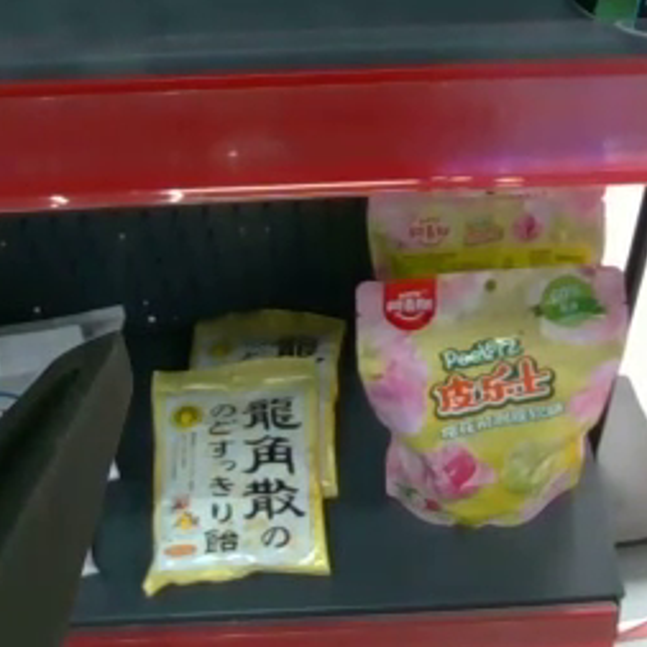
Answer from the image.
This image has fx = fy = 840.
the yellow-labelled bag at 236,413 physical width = 0.122 m
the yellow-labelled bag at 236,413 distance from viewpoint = 0.652 m
